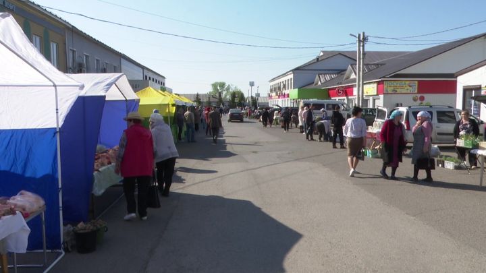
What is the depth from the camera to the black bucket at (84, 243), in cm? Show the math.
Edges: (86, 231), (86, 253)
True size across the view: about 28.6 cm
Size in pixels = 253 - 231 = 22 px
Focal length: about 410 px
Distance = focal length * true size / size in pixels = 410 * 28.6 / 22 = 533.0 cm
